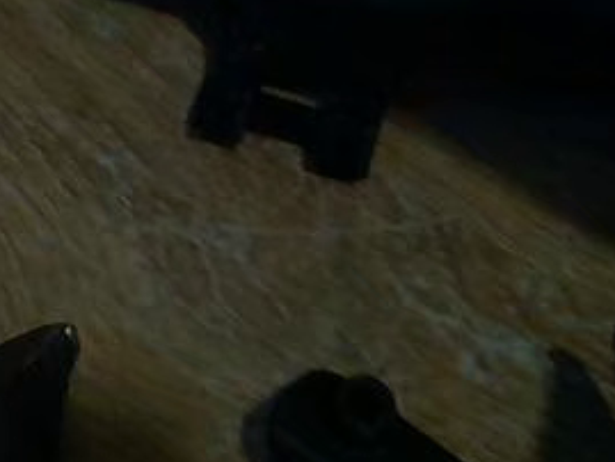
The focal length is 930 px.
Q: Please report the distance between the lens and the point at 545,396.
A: About 12.0 cm.
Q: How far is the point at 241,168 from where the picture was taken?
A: About 13.6 cm.
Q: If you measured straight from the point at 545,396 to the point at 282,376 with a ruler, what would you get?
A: About 3.4 cm.
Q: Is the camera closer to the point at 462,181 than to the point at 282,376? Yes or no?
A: No.
